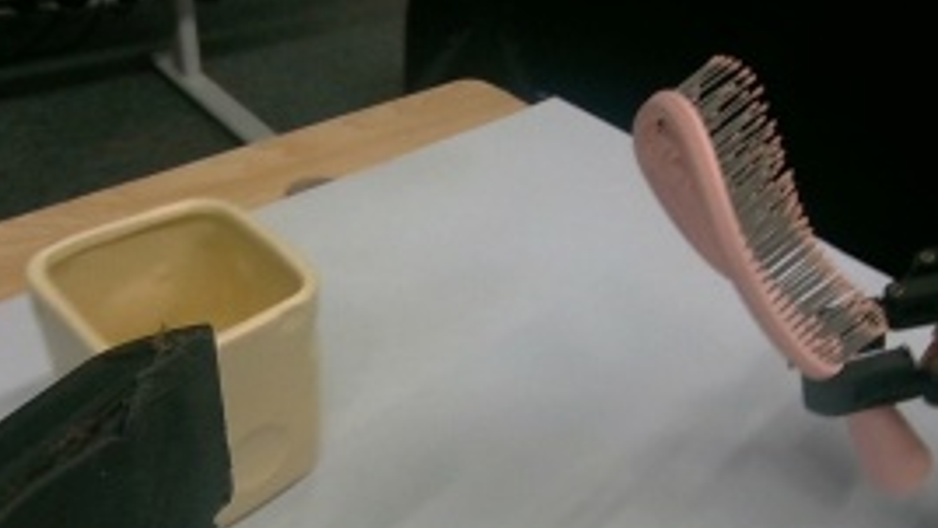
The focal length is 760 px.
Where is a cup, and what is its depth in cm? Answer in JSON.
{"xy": [180, 267], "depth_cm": 32.3}
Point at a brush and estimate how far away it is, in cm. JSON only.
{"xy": [705, 141], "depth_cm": 23.8}
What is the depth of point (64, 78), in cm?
175.9
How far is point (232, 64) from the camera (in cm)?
194.0
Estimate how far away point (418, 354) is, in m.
0.422
